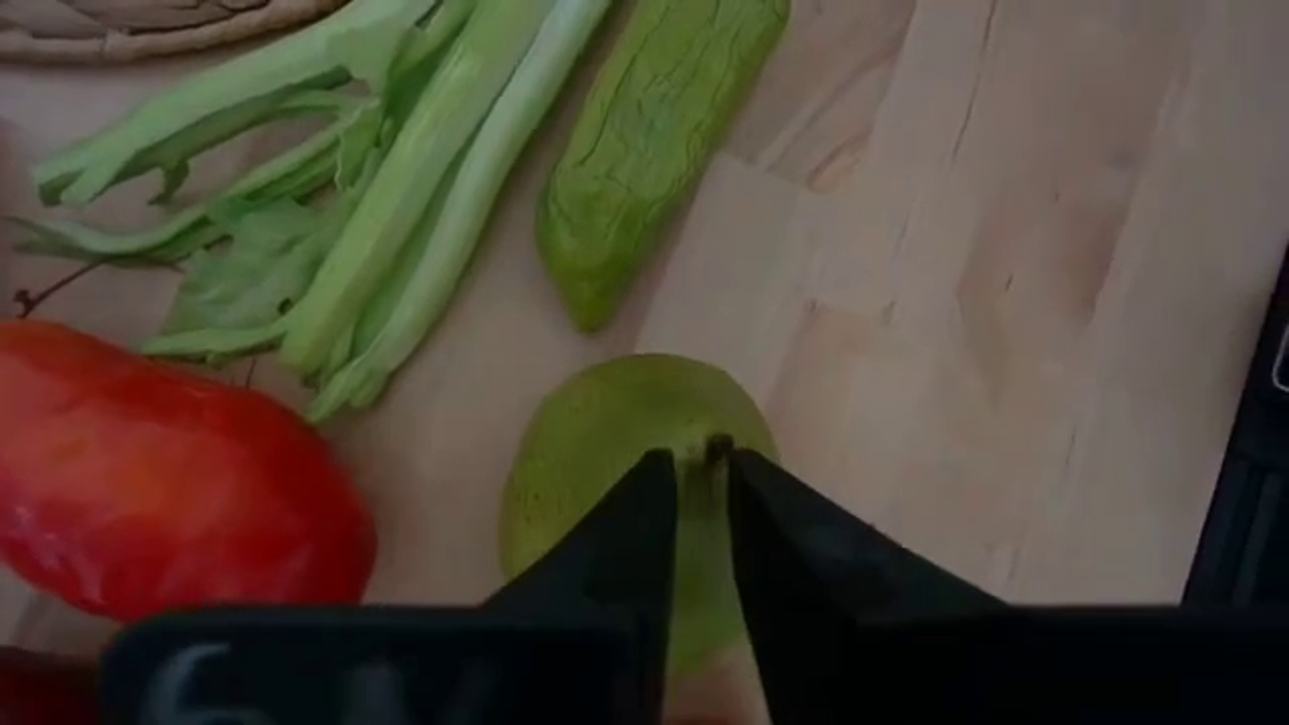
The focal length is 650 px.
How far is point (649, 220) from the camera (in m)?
0.182
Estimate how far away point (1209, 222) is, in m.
0.229
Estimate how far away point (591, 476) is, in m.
0.129
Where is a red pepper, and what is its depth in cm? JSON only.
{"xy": [182, 504], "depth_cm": 14.4}
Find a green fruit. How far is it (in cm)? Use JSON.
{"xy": [647, 401], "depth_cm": 13.4}
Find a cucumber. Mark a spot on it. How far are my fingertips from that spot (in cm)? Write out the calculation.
Where the fingertips would meet: pixel (709, 483), depth: about 11.0 cm
Cucumber: pixel (691, 53), depth: about 18.1 cm
Forward = object depth - fingertip depth = 18.1 - 11.0 = 7.1 cm
Right of the fingertips: about 0.2 cm
Down from the fingertips: about -10.7 cm
Total distance = sqrt(forward^2 + right^2 + down^2) = sqrt(7.1^2 + 0.2^2 + (-10.7)^2) = 12.8 cm
